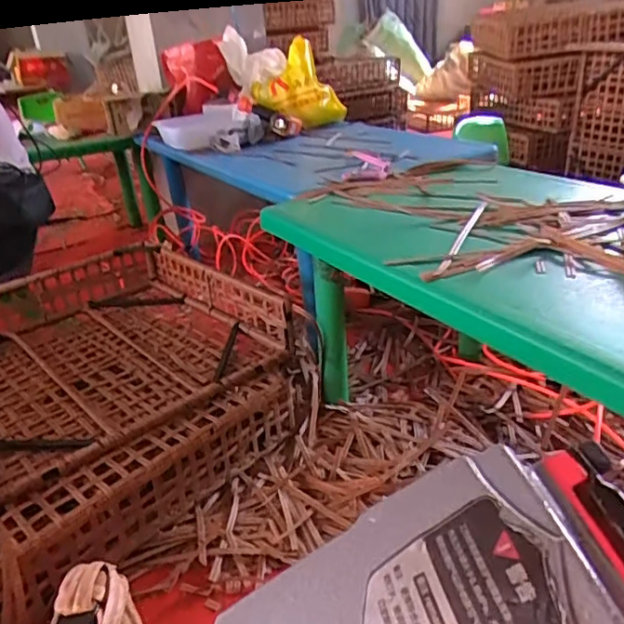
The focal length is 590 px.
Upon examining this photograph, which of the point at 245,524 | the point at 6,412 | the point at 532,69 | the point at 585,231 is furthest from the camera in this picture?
the point at 532,69

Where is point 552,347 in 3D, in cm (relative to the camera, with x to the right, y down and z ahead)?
(25.5, 3.7, 61.8)

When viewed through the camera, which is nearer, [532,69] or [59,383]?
[59,383]

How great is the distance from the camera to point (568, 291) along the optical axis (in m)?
0.722

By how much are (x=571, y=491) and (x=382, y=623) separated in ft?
0.164

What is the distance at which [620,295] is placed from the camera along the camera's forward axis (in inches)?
27.79

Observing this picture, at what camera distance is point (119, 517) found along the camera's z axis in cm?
99.2

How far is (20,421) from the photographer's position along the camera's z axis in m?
1.126

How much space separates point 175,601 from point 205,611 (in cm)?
6.0

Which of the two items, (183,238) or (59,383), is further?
(183,238)

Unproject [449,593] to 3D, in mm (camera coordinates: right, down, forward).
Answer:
(28, 57, 119)

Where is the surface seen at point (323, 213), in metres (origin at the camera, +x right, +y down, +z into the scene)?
(0.022, -0.192, 1.143)

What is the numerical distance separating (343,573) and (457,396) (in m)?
1.268

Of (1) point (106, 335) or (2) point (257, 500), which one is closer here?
(2) point (257, 500)

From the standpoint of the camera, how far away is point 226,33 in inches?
76.94

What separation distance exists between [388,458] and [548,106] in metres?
1.488

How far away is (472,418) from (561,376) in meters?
0.669

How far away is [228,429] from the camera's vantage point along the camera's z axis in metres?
1.115

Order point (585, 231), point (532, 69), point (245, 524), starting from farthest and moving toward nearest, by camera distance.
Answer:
1. point (532, 69)
2. point (245, 524)
3. point (585, 231)

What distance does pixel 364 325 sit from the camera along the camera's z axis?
1666mm

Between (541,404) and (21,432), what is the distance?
105.0cm

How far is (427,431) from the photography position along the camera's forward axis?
3.913 feet

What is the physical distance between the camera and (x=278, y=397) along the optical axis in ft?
3.903
